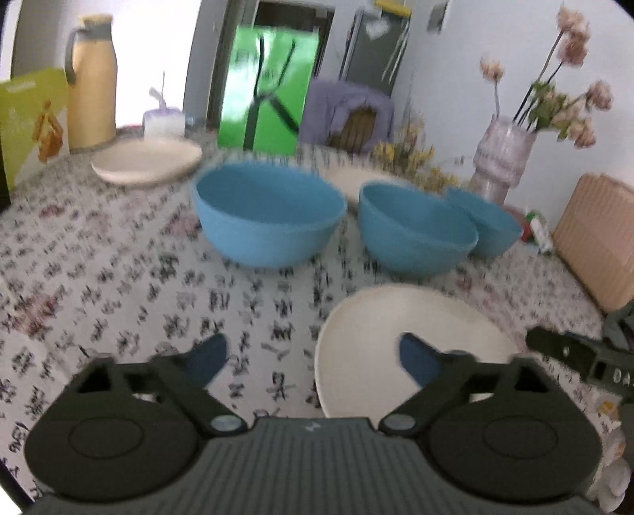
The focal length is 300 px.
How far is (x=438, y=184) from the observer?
2.226 feet

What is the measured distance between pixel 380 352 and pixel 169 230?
26.8cm

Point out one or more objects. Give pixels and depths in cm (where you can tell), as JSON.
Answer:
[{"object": "yellow thermos", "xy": [91, 103], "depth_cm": 44.0}, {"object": "tissue box", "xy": [165, 121], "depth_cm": 57.2}, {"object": "cream plate", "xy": [400, 317], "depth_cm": 26.9}, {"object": "beige case", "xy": [598, 238]}, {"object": "yellow-green box", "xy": [32, 115]}]

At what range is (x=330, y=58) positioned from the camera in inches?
158.97

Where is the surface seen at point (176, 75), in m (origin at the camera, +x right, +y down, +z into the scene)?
(-1.340, -1.842, 2.237)

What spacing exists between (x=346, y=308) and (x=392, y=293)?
56 mm

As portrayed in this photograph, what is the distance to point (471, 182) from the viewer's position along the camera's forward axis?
2.269ft

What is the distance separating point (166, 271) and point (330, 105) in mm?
1186

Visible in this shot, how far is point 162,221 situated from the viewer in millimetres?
334

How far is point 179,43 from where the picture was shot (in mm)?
2031

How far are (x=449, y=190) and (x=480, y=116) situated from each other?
1230 mm

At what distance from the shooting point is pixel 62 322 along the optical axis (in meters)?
0.18

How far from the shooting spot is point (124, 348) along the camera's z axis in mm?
189

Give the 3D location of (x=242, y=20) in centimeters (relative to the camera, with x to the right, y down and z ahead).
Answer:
(-106.2, -360.3, 319.0)

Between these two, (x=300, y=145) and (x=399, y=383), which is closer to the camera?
(x=399, y=383)

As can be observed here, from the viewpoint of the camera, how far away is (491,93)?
1.15 metres

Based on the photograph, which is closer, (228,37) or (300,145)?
(300,145)

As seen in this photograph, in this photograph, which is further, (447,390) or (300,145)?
(300,145)
